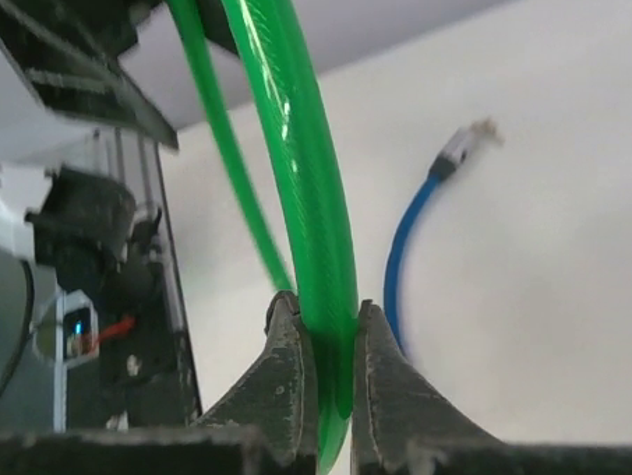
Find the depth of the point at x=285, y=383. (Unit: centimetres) 9.3 centimetres
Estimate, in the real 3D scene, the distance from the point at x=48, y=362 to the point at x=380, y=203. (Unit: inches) 14.1 inches
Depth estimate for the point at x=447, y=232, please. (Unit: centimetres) 56.4 centimetres
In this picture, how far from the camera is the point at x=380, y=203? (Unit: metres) 0.610 metres
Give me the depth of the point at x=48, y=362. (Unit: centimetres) 58.6 centimetres
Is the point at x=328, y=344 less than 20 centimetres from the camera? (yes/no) Yes
